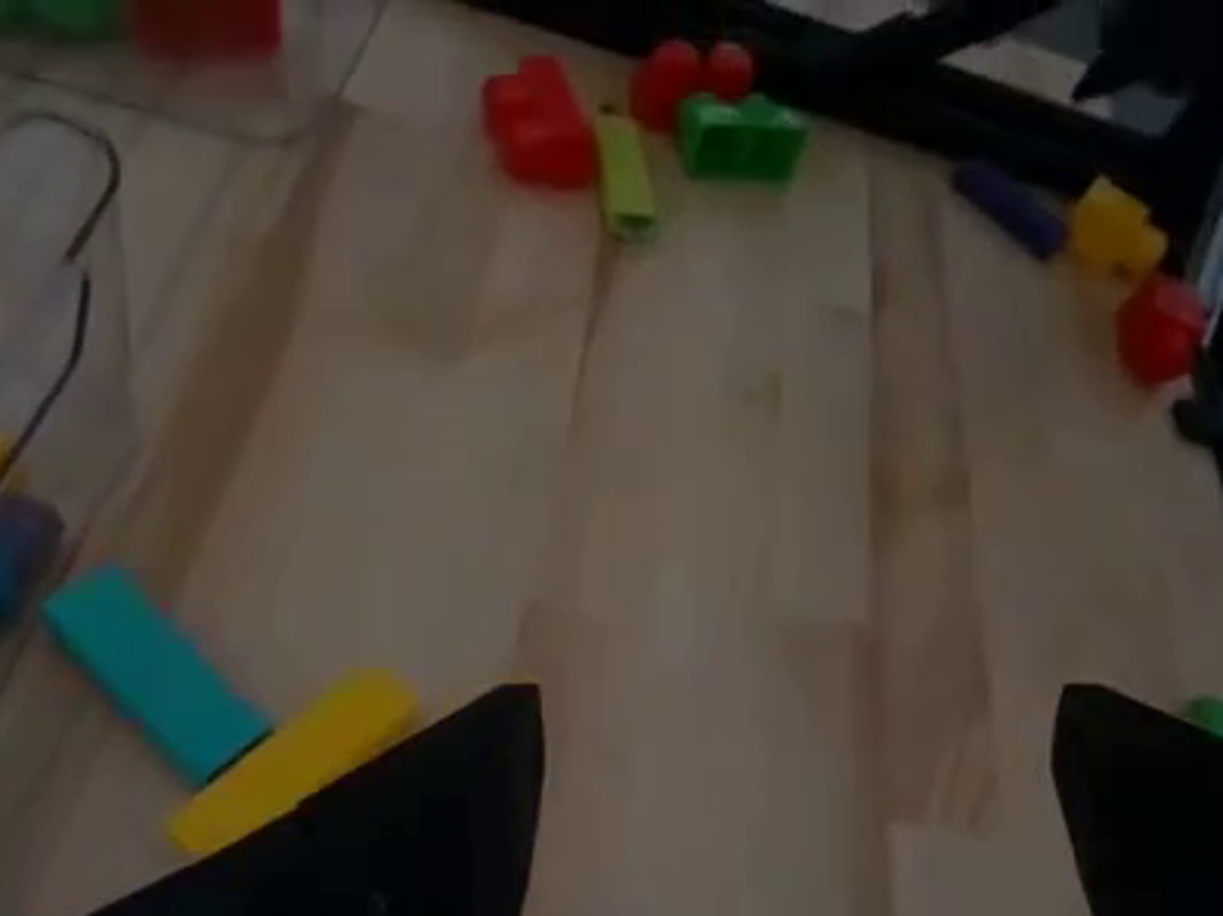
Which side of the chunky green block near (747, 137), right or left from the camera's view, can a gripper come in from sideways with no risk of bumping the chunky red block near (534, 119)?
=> right
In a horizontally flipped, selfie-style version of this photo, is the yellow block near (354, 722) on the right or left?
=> right
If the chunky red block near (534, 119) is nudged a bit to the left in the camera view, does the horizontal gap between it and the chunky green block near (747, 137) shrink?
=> no
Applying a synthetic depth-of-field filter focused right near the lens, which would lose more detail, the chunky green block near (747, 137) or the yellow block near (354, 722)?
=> the chunky green block
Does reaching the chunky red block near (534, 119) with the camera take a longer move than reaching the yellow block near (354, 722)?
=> yes
